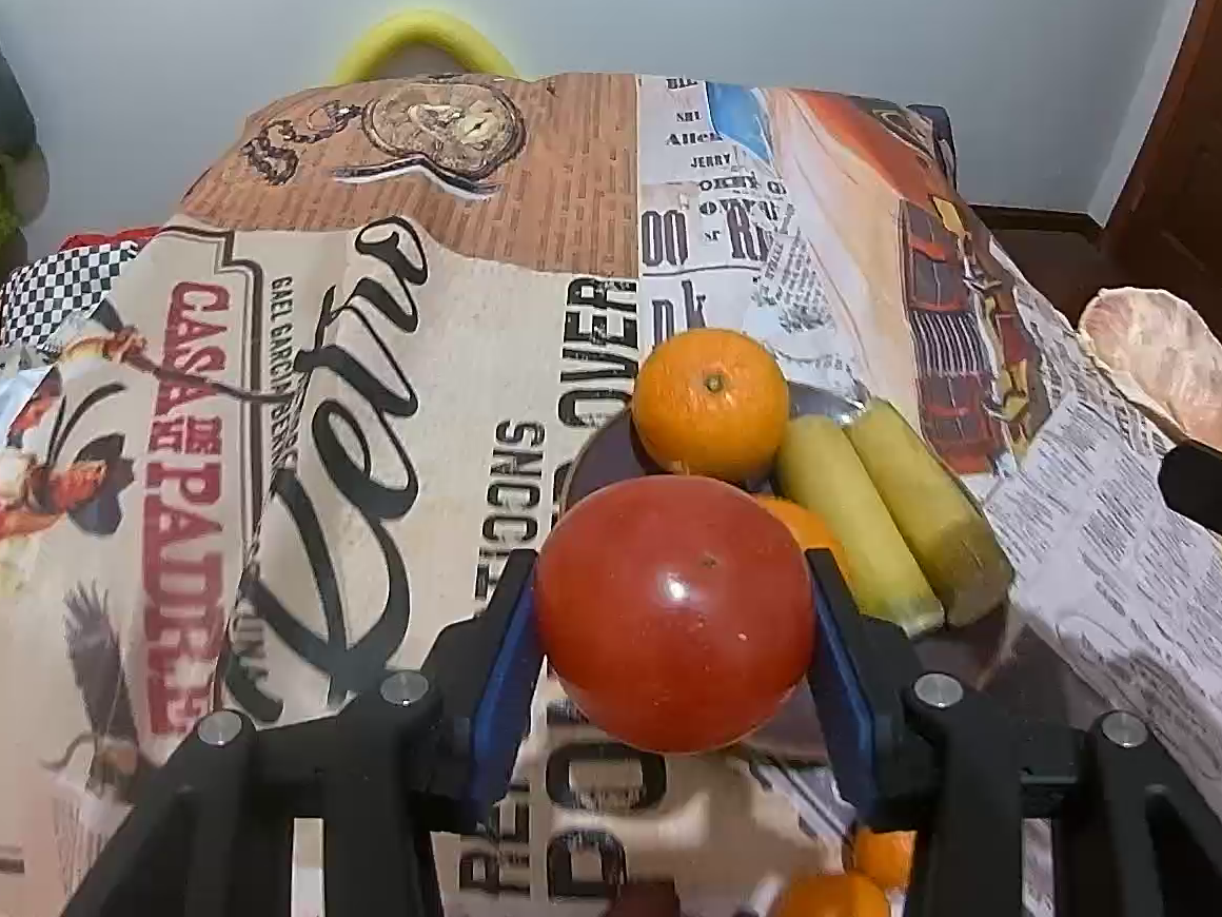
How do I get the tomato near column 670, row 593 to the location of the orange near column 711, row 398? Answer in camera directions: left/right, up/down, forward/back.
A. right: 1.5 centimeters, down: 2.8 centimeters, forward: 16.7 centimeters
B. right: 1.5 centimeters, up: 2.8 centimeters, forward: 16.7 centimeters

B

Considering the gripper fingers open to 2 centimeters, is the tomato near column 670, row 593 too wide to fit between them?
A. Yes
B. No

A

